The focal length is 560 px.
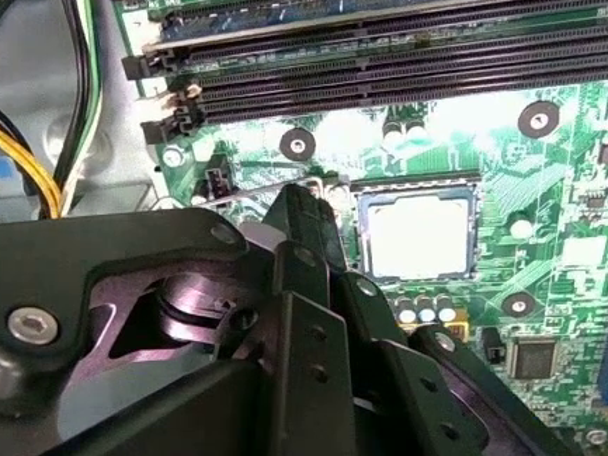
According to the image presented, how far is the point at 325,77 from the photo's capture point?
172 mm

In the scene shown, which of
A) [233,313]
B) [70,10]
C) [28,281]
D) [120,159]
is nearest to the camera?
[28,281]

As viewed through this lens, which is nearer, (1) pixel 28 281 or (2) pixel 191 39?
(1) pixel 28 281

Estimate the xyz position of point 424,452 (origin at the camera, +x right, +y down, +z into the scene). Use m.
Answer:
(0.017, 0.032, 0.079)

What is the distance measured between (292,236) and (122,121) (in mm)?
98

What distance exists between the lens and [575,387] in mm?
241

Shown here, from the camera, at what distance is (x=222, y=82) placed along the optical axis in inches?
6.85

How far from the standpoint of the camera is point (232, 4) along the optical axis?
0.525ft

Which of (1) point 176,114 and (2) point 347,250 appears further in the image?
(2) point 347,250

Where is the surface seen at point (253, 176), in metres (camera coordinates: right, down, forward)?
(-0.018, -0.018, 0.197)

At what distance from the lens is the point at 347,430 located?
74 millimetres

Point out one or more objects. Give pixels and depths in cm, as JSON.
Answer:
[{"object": "green board", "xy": [541, 218], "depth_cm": 19.9}]

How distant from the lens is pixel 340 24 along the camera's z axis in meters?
0.162

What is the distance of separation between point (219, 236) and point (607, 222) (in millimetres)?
147

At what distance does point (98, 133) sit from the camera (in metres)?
0.201

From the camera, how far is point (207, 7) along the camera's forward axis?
0.530 feet

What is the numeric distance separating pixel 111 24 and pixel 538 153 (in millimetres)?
143
